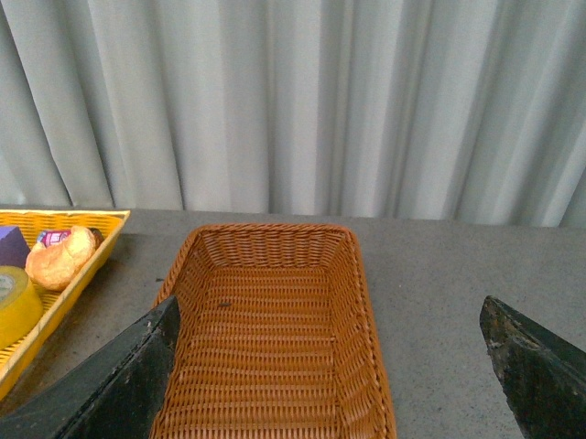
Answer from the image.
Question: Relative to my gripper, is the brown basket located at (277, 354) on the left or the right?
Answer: Left

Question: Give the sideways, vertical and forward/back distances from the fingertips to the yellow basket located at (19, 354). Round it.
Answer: Left by 0.28m, down by 0.22m, forward by 0.17m

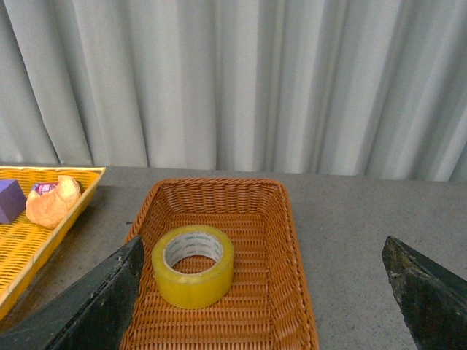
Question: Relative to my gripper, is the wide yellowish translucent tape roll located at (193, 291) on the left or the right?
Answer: Left

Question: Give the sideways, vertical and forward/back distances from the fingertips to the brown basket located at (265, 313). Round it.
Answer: Right by 0.03m, down by 0.27m, forward by 0.16m

